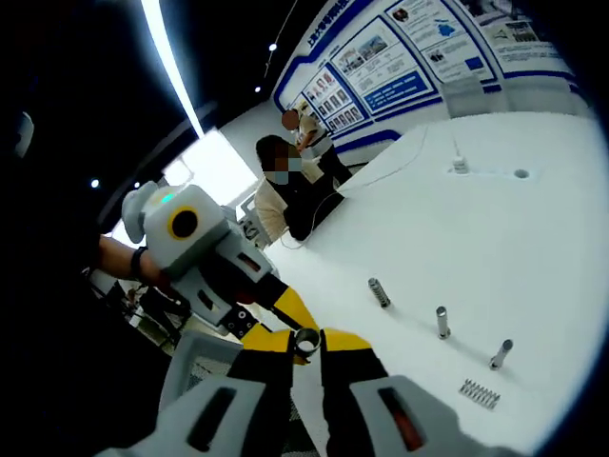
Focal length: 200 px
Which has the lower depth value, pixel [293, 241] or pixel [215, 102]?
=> pixel [293, 241]
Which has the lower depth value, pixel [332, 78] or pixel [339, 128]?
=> pixel [332, 78]
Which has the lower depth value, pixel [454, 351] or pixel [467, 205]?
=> pixel [454, 351]
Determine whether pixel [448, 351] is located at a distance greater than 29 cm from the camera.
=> No.
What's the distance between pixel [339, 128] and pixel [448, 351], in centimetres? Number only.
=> 365.3
